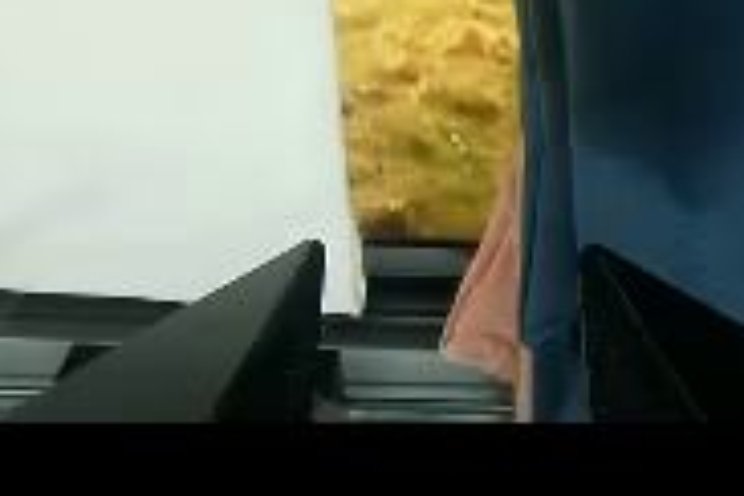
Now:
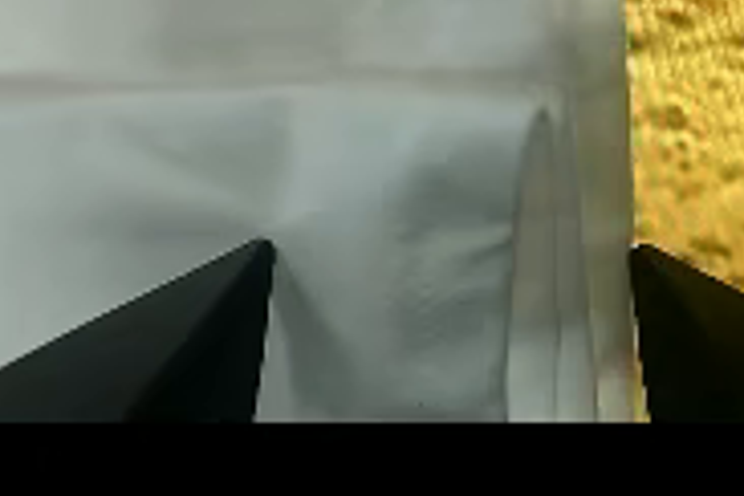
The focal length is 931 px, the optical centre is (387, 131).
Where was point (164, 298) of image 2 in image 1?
on the gripper
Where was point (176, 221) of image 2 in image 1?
out of view
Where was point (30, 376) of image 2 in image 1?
on the gripper
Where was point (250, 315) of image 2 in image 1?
on the gripper
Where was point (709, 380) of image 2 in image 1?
on the gripper
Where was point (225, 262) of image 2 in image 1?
on the gripper
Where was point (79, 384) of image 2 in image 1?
on the gripper
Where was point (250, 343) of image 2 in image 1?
on the gripper
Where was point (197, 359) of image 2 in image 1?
on the gripper
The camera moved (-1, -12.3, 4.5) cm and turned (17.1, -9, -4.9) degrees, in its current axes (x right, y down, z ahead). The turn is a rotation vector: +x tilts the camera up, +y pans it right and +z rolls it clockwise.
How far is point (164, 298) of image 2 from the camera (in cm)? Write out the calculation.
In image 1: it moves with the camera, so can't triangulate
Depth by eye ≈ 13.4 cm
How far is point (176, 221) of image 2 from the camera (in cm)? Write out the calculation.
In image 1: out of view, so can't triangulate
Depth by eye ≈ 18.0 cm
